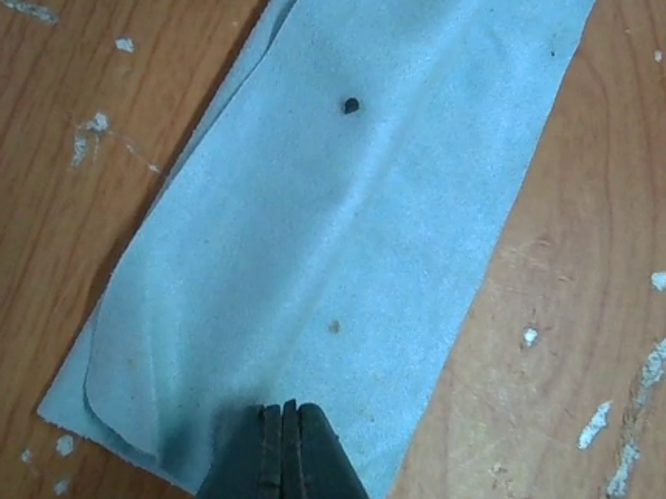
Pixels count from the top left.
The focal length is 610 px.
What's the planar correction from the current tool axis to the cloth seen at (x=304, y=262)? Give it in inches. 0.2 to the right / 0.8 up
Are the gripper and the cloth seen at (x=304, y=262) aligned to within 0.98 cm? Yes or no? no
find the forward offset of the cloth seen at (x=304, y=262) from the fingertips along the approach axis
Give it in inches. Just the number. 0.9
